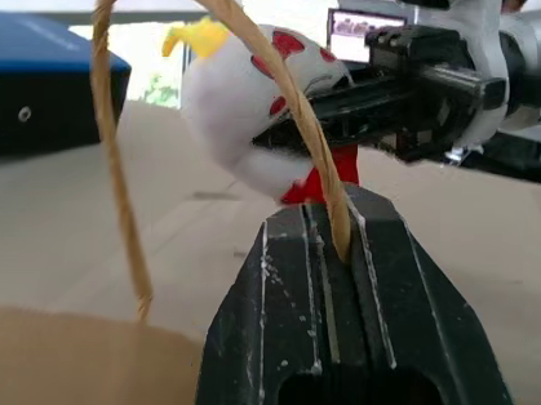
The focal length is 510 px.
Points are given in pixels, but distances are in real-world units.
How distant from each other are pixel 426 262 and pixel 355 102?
0.551 feet

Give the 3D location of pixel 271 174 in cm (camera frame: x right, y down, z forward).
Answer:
(0.1, -1.3, 23.0)

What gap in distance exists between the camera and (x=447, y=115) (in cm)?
23.5

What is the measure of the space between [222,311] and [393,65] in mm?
203

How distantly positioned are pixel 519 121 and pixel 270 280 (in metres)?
0.245

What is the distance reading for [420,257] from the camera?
0.224 ft

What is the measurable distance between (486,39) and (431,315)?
210 millimetres

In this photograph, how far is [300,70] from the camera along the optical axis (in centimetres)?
22.4

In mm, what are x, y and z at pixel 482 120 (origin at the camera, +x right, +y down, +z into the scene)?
(99, -38, 236)

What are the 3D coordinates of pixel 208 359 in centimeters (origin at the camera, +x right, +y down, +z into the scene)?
(-0.7, 1.9, 6.1)

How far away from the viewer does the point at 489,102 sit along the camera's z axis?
0.223 meters

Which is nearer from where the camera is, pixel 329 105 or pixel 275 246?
pixel 275 246

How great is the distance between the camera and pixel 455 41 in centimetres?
23.7

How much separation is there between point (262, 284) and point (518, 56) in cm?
23.7

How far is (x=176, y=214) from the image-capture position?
45.8 centimetres

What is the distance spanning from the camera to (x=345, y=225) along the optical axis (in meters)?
0.074

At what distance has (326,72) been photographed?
23.2 cm

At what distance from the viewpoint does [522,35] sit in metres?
0.252
